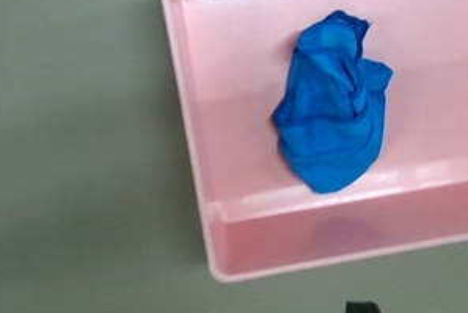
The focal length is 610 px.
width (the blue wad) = 9.0 cm
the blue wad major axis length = 15.9 cm
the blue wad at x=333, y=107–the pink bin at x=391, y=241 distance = 12.1 cm
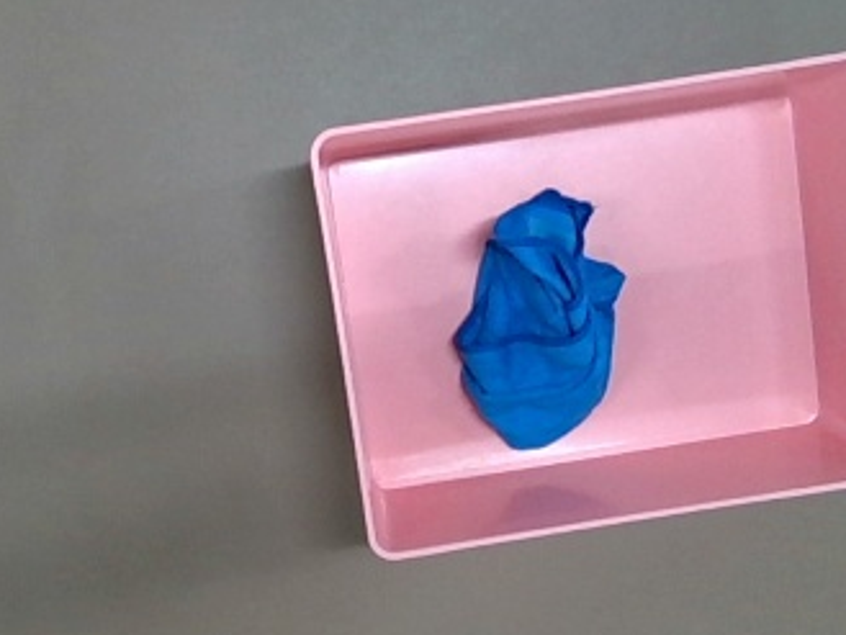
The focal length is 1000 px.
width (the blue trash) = 9.1 cm
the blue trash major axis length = 15.9 cm
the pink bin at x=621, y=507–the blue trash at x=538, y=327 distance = 11.8 cm
